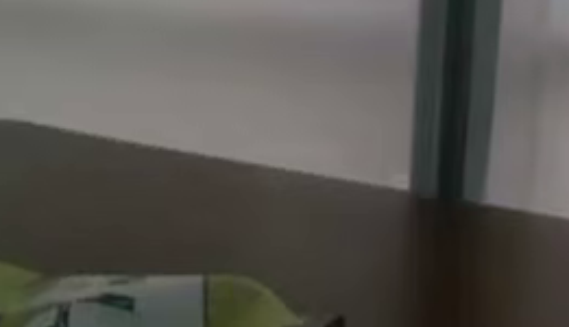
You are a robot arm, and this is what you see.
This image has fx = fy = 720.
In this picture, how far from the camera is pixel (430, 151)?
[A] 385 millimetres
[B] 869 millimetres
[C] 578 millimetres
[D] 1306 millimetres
[B] 869 millimetres
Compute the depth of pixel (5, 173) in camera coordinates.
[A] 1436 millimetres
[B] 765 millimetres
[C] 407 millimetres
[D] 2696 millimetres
[B] 765 millimetres
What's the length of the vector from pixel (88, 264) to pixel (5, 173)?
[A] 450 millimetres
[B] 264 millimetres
[B] 264 millimetres
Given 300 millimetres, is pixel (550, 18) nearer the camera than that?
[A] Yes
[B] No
[B] No
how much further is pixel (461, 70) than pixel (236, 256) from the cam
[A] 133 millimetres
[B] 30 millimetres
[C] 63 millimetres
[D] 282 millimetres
[D] 282 millimetres
